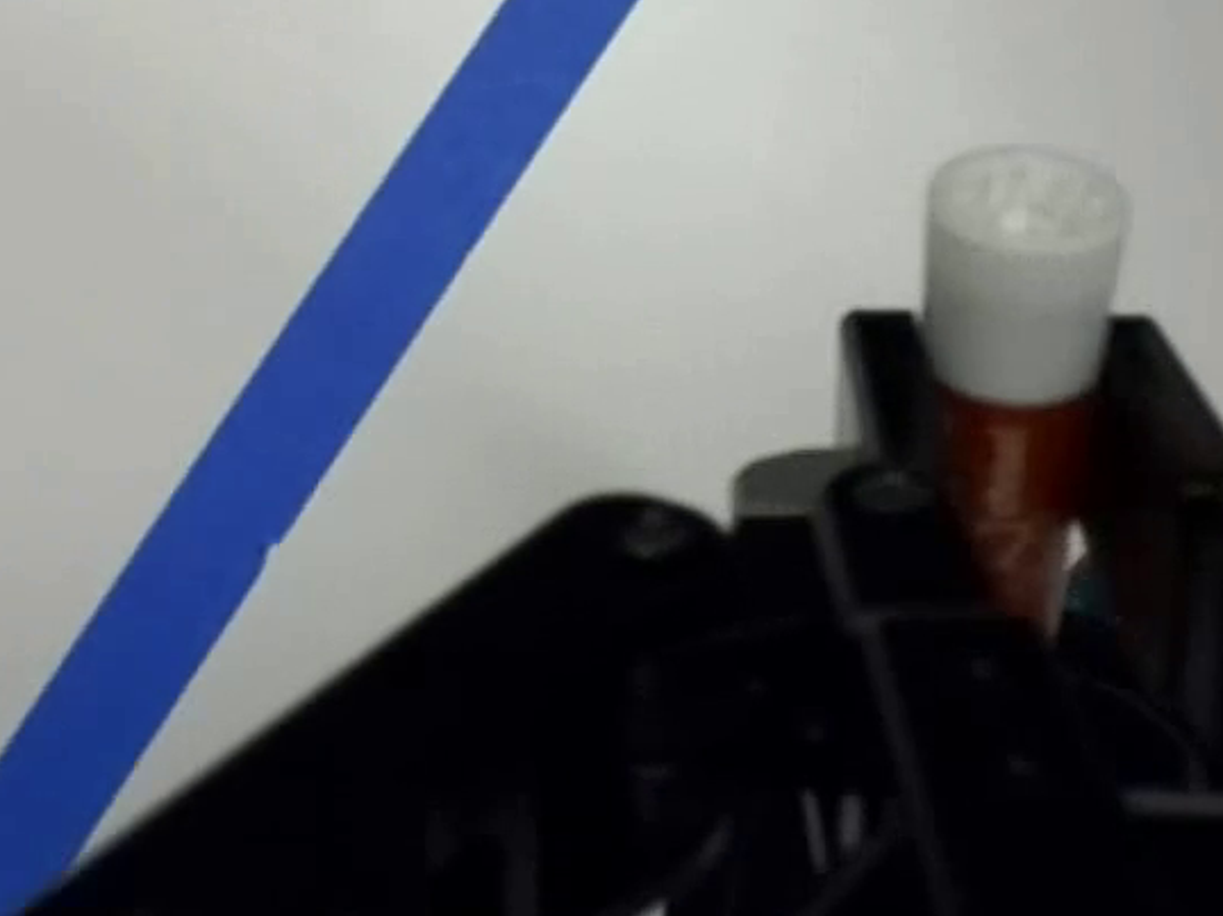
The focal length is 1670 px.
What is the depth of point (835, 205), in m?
0.35
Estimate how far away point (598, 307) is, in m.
0.35
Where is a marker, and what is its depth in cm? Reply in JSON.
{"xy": [1028, 214], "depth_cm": 15.6}
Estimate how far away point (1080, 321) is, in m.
0.16
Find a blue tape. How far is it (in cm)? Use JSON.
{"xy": [37, 805], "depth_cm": 33.1}
